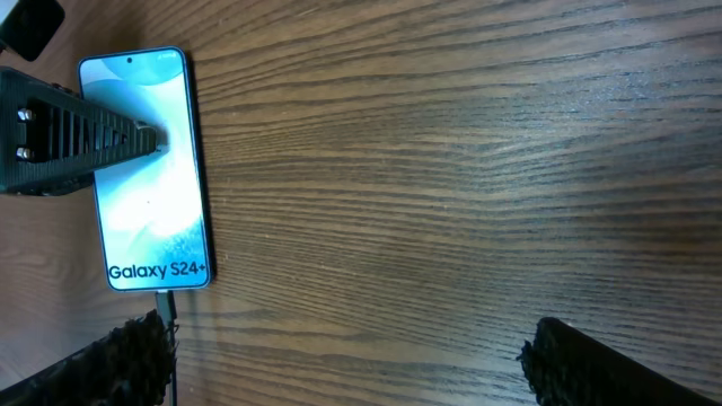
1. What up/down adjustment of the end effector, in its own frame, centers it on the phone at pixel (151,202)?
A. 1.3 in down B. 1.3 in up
A.
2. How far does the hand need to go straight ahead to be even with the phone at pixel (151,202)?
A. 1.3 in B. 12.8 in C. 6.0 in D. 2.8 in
C.
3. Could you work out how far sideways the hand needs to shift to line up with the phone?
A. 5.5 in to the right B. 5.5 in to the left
B.
